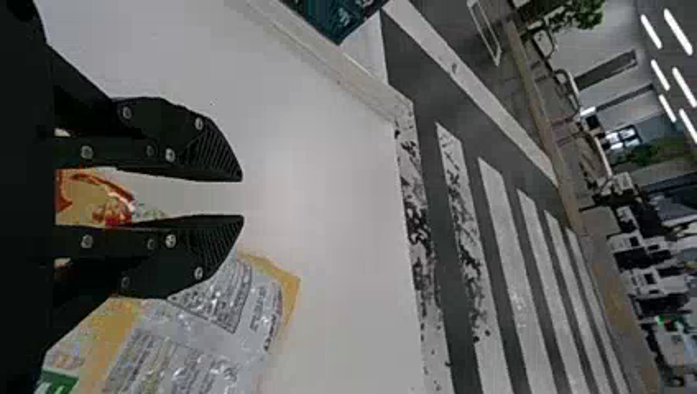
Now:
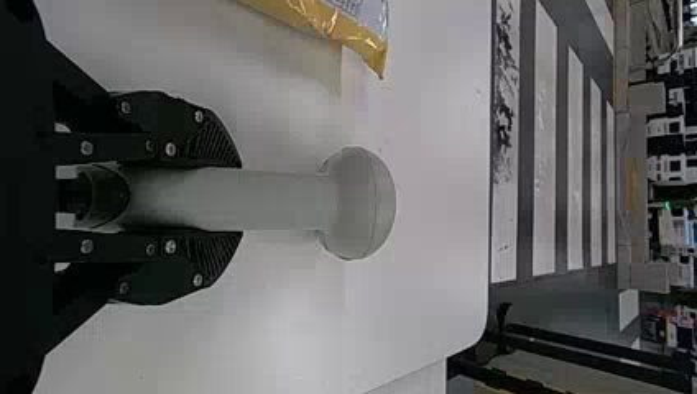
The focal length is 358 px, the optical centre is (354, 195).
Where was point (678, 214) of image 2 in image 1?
[672, 329]
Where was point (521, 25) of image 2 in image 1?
[470, 181]
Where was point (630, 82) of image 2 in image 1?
[580, 208]
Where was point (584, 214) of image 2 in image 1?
[577, 348]
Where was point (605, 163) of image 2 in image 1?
[582, 287]
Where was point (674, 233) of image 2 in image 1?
[677, 351]
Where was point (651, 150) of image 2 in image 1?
[622, 265]
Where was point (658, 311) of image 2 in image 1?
out of view
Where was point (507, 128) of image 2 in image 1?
[476, 279]
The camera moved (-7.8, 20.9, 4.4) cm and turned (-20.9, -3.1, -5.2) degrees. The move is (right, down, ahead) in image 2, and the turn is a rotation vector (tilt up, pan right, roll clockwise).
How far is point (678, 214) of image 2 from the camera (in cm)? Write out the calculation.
Same point in image 1: (672, 329)
Lens distortion: small
Corrected for the turn = (672, 329) rotated by (20.9, 3.1, 5.2) degrees = (673, 223)
Shift in y = 223 - 214 = 9 px, too small to triangulate
Depth: about 688.7 cm
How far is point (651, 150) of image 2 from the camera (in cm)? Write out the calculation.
Same point in image 1: (622, 265)
Lens distortion: small
Corrected for the turn = (622, 265) rotated by (20.9, 3.1, 5.2) degrees = (647, 159)
Shift in y = 159 - 150 = 9 px, too small to triangulate
Depth: about 724.9 cm
